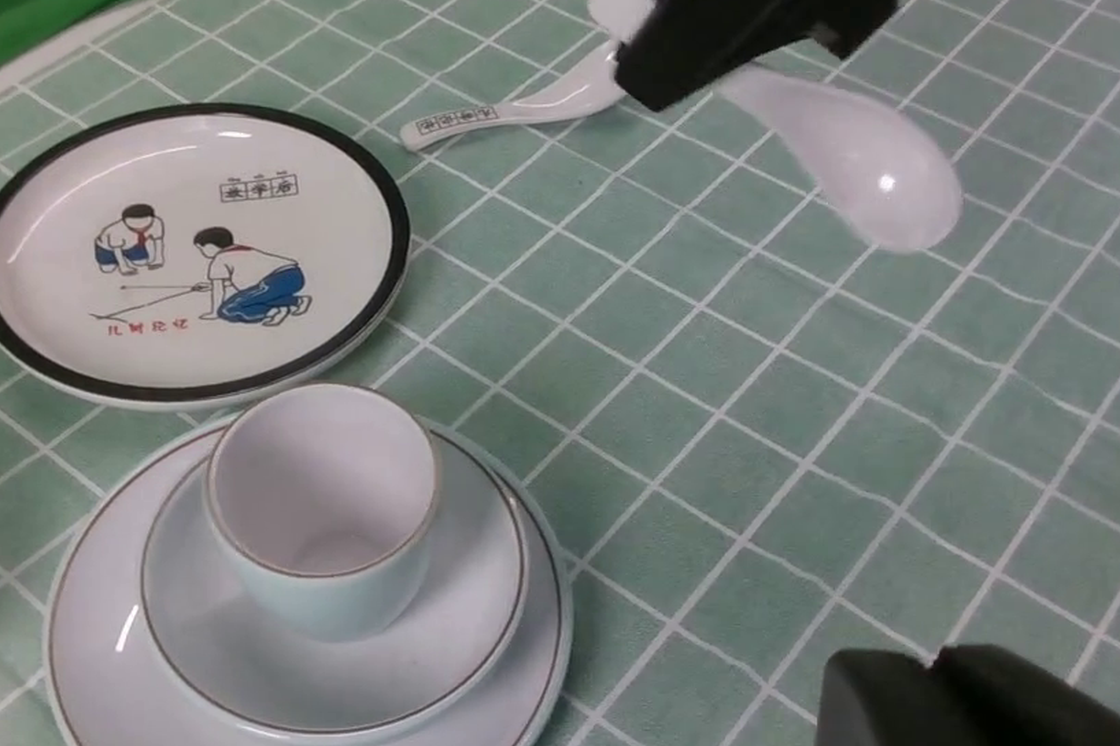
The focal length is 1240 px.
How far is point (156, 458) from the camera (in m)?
0.47
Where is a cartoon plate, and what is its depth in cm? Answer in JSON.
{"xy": [192, 243], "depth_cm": 56.3}
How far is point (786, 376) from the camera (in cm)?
52.3
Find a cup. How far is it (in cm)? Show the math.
Position in the image: (320, 490)
Edge pixels: (298, 629), (339, 385)
Size in the image = √((339 - 298)² + (629 - 385)²) = 247 px
Actual size ≈ 7.8 cm
Distance = focal length × actual size / size in the image = 1240 × 7.8 / 247 = 39.2 cm
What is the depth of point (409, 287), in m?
0.56
